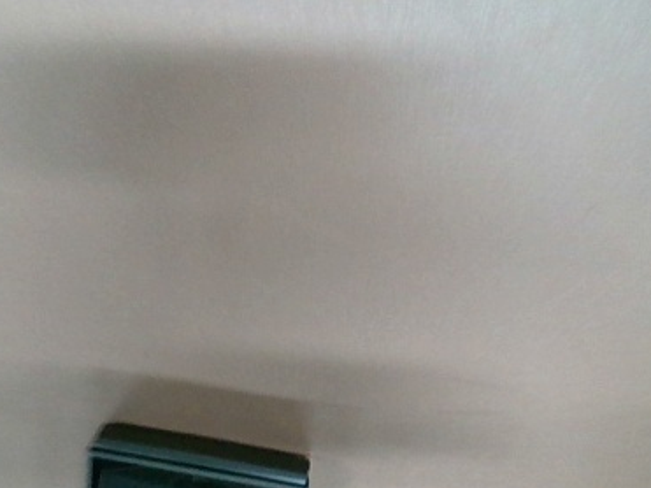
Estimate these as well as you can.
From the camera's point of view, is point (81, 76) or point (457, 452) farther away?
[1] point (81, 76)
[2] point (457, 452)
2
Depth estimate for point (32, 267), please.
[1] 5 cm
[2] 21 cm
[3] 42 cm
[4] 10 cm
2
What's the camera depth reading for point (123, 123)?
[1] 40 cm
[2] 5 cm
[3] 10 cm
[4] 20 cm
4
Point (527, 380) — depth?
[1] 11 cm
[2] 22 cm
[3] 15 cm
[4] 31 cm
2
depth from camera for point (581, 81)
[1] 9 cm
[2] 28 cm
[3] 19 cm
[4] 13 cm
3
At what distance from the camera does point (109, 139) appear?
[1] 20 cm
[2] 9 cm
[3] 42 cm
[4] 89 cm
1
